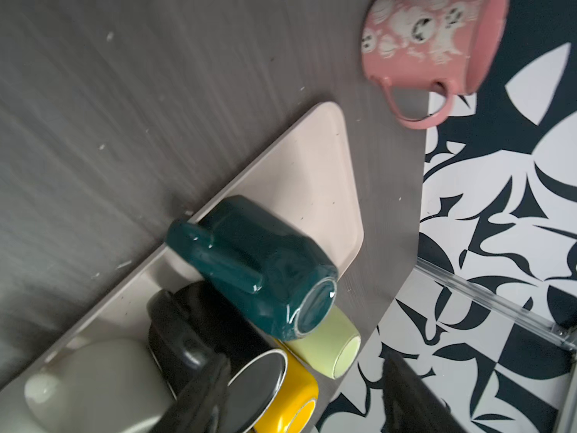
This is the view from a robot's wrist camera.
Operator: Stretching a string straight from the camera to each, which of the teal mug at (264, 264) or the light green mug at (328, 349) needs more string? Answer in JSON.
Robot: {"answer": "the light green mug"}
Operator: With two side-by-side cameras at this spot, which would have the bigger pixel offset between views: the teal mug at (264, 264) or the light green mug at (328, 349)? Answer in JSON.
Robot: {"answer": "the teal mug"}
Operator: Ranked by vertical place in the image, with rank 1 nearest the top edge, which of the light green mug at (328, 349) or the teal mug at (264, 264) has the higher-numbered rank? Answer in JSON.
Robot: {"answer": "the light green mug"}
